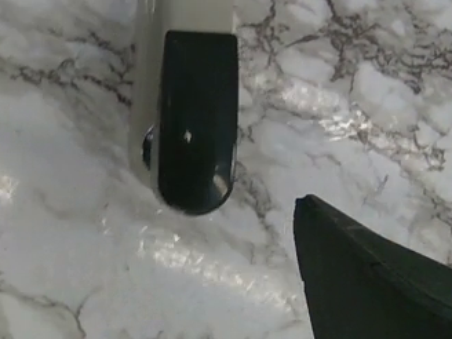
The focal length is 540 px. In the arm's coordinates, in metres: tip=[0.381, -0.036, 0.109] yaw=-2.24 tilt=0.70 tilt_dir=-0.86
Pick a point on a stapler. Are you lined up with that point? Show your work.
Stapler: pixel (183, 112)
Going straight down, the gripper lands at: (120, 142)
Offset right in the image ~ 0.018 m
Offset up in the image ~ 0.021 m
Image right, in the arm's axes = (cos(yaw), sin(yaw)) = (cos(-2.24), sin(-2.24)) = (-0.620, -0.784)
Image up, in the arm's axes = (-sin(yaw), cos(yaw)) = (0.784, -0.620)
Move = offset right * image right + offset up * image up = 0.018 * (-0.620, -0.784) + 0.021 * (0.784, -0.620) = (0.005, -0.027) m
Goal = tip + move = (0.381, -0.036) + (0.005, -0.027) = (0.386, -0.063) m
Distance to move = sqrt(0.005**2 + (-0.027)**2) = 0.027 m
Lined up (within 0.02 m)? 0.027 >= 0.02, so no
